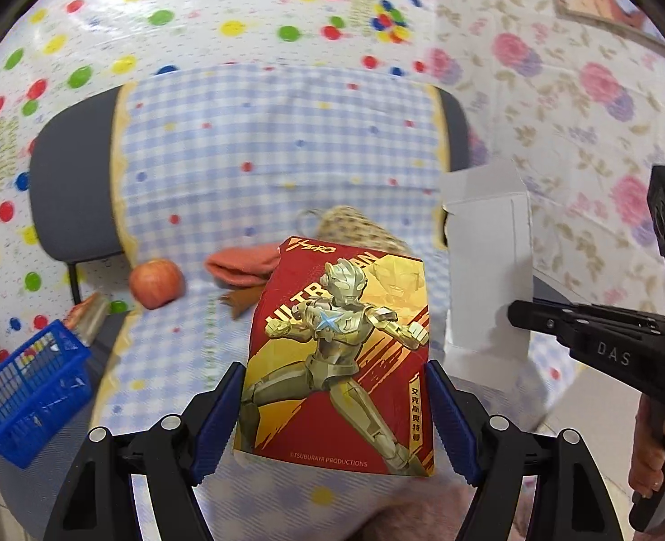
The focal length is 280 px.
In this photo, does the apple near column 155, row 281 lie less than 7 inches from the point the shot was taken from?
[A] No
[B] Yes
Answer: [A] No
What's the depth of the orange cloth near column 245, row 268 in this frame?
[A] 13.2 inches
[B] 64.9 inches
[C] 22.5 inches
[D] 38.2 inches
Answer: [A] 13.2 inches
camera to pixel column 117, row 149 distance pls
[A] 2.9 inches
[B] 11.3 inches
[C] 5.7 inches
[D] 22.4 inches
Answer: [B] 11.3 inches
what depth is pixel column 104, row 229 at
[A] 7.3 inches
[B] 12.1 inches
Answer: [B] 12.1 inches
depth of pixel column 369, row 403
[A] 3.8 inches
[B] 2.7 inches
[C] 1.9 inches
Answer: [A] 3.8 inches
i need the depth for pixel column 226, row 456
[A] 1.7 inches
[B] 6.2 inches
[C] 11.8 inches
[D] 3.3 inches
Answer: [B] 6.2 inches
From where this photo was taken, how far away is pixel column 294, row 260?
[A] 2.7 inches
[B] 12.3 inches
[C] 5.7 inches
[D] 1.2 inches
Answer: [C] 5.7 inches
